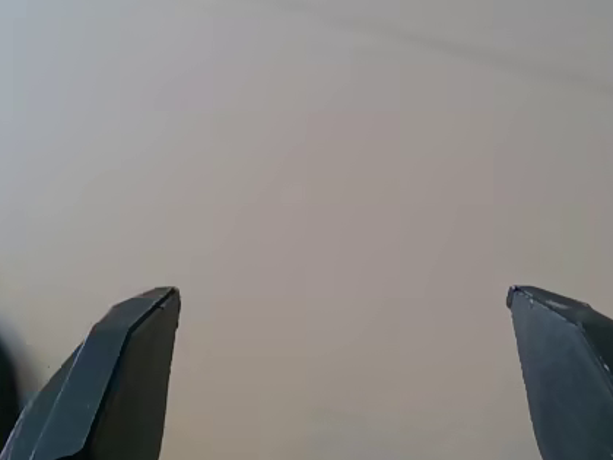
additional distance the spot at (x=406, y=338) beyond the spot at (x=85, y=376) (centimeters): 16.0
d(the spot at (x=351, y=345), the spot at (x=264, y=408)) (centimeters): 4.6
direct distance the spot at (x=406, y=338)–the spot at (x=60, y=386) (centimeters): 18.2
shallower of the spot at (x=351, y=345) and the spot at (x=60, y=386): spot at (x=60, y=386)
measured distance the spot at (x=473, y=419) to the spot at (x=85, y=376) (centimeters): 17.5
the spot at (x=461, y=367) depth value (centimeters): 23.4
